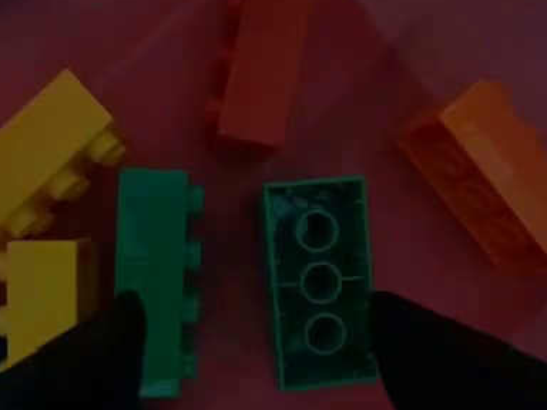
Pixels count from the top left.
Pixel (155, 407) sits 15.8 cm from the camera.
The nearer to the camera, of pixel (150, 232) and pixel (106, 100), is pixel (150, 232).
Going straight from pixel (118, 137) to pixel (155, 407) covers 9.6 cm.
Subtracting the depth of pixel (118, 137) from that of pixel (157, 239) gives -2.1 cm.
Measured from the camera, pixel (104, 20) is 15.7 cm away.
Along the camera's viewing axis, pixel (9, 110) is 15.0 cm out.
